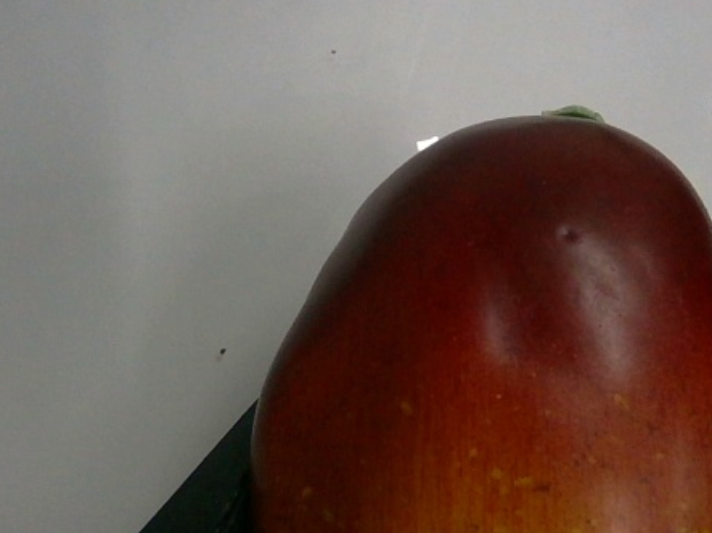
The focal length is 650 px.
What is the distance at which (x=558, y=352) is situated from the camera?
64 millimetres

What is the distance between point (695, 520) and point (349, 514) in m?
0.032

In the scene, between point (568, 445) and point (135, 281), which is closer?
point (568, 445)

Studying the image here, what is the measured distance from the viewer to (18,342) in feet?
0.461

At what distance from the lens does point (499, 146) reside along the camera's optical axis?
0.078 meters

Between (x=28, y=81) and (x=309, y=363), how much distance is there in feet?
0.418

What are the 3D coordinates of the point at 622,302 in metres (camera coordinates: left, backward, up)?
(-0.028, -0.066, -0.004)

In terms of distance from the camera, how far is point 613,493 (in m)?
0.060

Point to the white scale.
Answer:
[137,169]

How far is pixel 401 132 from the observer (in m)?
0.158

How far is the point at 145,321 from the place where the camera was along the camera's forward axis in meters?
0.143

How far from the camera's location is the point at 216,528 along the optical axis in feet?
0.232

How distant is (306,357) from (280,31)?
12.3 cm

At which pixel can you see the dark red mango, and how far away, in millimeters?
(523, 392), 62 millimeters

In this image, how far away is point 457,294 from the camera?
0.220ft

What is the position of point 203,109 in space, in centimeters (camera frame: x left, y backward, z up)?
(3.7, -16.1, 3.8)

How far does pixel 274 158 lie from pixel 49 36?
0.065 m

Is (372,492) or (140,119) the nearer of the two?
(372,492)
